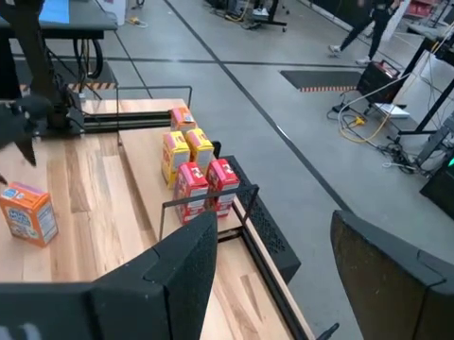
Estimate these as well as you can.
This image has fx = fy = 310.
Does the orange box located at (26, 203) fit in 2 inches of space side to side? Answer yes or no.

No

I want to know how far the red box located at (222, 179) is from the camera.

~25.6 inches

How far apart are the orange box located at (26, 203) and the red box located at (222, 179) in real space, point to point?

~14.2 inches

